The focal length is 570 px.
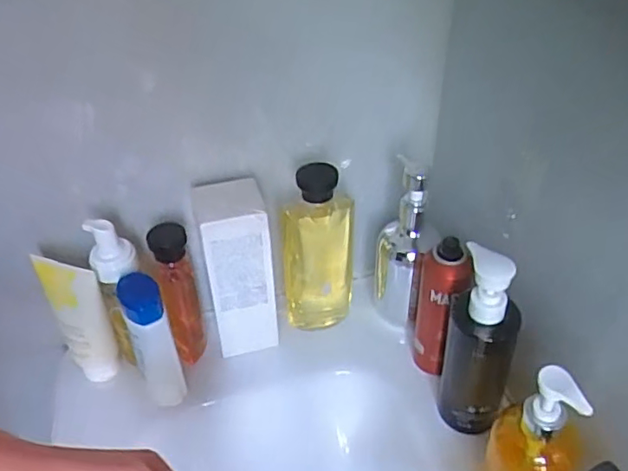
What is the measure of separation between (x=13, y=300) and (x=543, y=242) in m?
0.58

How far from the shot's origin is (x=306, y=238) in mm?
638

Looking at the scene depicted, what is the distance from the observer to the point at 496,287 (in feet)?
1.57

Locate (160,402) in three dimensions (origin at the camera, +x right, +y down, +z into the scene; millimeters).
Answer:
(-163, 177, 610)

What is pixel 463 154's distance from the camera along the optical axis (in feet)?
2.09

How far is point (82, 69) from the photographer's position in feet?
2.87

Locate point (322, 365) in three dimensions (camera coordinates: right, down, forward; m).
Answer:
(0.010, 0.150, 0.660)

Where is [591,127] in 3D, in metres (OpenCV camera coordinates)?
(0.274, -0.107, 0.569)

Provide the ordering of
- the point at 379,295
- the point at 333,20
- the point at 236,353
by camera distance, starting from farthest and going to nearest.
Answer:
the point at 379,295 > the point at 236,353 > the point at 333,20

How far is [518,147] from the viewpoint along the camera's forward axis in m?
0.60

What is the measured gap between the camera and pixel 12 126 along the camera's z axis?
1.788 ft

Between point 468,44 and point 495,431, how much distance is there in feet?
1.20

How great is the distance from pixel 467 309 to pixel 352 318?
22.2 cm

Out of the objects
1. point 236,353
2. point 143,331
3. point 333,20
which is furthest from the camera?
point 236,353

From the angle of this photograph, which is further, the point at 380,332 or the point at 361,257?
the point at 361,257

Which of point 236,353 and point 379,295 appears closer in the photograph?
point 236,353

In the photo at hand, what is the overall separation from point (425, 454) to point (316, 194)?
294mm

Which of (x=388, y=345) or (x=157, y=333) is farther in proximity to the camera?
(x=388, y=345)

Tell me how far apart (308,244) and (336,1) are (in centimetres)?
25.8

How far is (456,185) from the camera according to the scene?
0.65m

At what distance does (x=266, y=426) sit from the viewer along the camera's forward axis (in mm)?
638

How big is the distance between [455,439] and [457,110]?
0.35 metres

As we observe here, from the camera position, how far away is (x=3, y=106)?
531 millimetres
